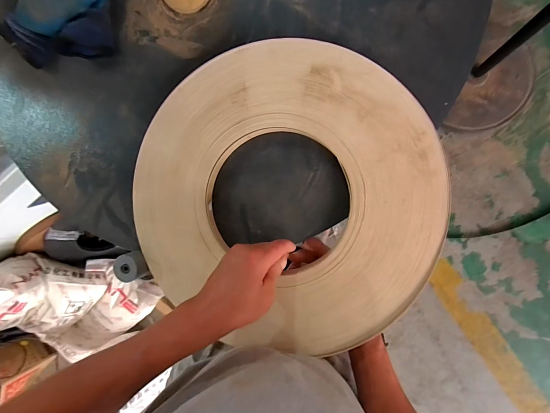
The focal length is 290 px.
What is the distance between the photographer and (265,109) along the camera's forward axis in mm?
381

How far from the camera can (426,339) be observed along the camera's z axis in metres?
1.18

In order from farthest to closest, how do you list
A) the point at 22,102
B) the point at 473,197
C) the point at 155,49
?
the point at 473,197, the point at 22,102, the point at 155,49

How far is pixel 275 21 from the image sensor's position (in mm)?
387

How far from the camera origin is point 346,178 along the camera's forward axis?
0.36 m

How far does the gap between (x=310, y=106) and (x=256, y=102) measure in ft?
0.24

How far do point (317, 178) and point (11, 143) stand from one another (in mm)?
518

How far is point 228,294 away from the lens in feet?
1.00

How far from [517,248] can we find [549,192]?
0.25 meters

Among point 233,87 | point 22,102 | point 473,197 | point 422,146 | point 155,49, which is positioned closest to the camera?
point 422,146

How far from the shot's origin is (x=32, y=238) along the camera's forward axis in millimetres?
1122

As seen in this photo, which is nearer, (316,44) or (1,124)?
(316,44)

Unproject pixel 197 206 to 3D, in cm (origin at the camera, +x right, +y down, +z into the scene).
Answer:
(-10.9, 0.0, 40.7)

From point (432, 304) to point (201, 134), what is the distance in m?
1.17

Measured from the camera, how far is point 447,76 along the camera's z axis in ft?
1.14

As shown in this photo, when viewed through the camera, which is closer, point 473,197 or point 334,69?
point 334,69

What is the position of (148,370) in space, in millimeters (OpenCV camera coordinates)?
(-123, 160, 287)

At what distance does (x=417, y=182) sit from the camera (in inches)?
13.35

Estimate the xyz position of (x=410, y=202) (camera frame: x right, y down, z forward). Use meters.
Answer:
(0.165, -0.005, 0.344)

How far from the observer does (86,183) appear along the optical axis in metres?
0.47

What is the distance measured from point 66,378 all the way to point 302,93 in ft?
1.29

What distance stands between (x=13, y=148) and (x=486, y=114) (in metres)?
1.40

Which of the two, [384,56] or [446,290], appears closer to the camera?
[384,56]
